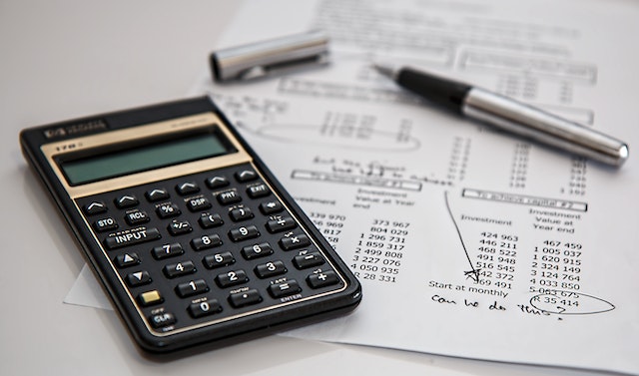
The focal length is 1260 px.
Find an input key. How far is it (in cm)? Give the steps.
Location: (131, 237)
Endpoints: (104, 242), (159, 231)
Apparent size = √((159 − 104)² + (242 − 231)²) = 56 px
Actual size ≈ 2.1 cm
Distance = focal length × actual size ÷ apparent size = 1260 × 2.1 ÷ 56 = 47.2 cm
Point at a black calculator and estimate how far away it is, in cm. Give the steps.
Location: (188, 225)
Endpoints: (38, 127), (322, 318)
Apparent size = √((322 − 38)² + (318 − 127)²) = 342 px
Actual size ≈ 13.0 cm
Distance = focal length × actual size ÷ apparent size = 1260 × 13.0 ÷ 342 = 47.9 cm
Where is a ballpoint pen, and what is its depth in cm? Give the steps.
Location: (509, 116)
Endpoints: (373, 66), (627, 158)
Apparent size = √((627 − 373)² + (158 − 66)²) = 270 px
Actual size ≈ 11.9 cm
Distance = focal length × actual size ÷ apparent size = 1260 × 11.9 ÷ 270 = 55.5 cm
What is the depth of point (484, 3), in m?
0.670
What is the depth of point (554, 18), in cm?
65.3
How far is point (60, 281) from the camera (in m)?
0.476
